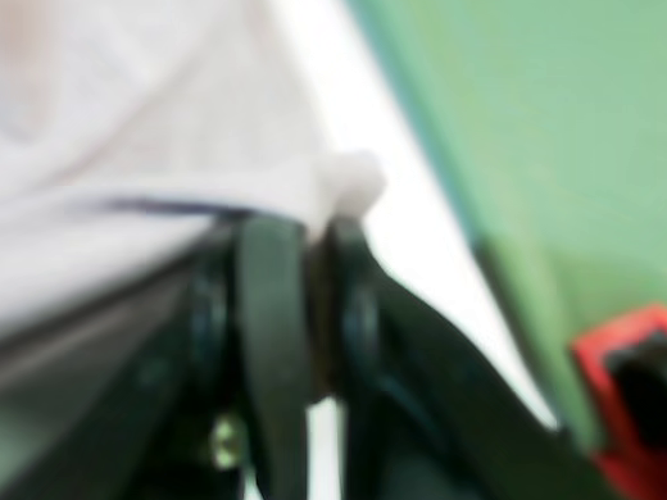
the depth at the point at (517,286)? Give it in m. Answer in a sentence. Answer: The distance from the camera to the point at (517,286) comes out to 0.189 m.
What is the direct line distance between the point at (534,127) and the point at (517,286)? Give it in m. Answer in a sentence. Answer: Measured point to point, the point at (534,127) and the point at (517,286) are 0.046 m apart.
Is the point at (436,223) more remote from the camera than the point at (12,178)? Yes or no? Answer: Yes
